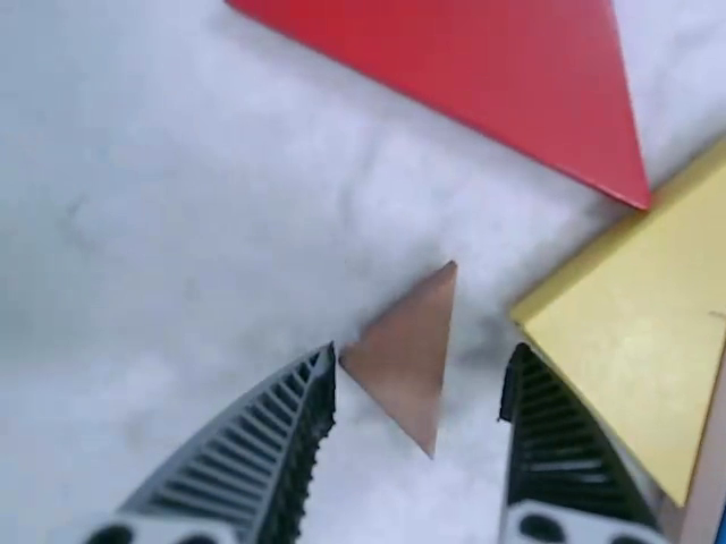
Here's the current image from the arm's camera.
Along the camera's viewing axis, the surface at 38,268 is 4.5 in out.
Along the camera's viewing axis, the surface at 518,432 is 3.8 in out.
Measured in 3D, the distance from the surface at 309,116 to the surface at 518,432 is 3.0 in.
The range from the camera to the surface at 309,116 is 4.3 in.
The distance from the camera to the surface at 281,373 is 4.3 in.
The surface at 705,314 and the surface at 38,268 are 6.0 in apart.
